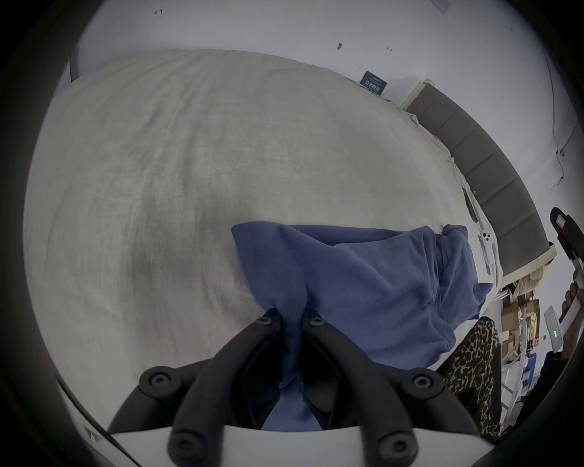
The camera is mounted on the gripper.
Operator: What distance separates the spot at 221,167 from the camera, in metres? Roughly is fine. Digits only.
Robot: 0.15
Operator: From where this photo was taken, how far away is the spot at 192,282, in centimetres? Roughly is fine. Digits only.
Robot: 11
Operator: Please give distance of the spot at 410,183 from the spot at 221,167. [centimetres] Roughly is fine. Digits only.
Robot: 33
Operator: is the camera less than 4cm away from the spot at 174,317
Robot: No
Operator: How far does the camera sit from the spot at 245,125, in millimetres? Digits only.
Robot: 190
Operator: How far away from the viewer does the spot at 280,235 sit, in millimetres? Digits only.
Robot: 129
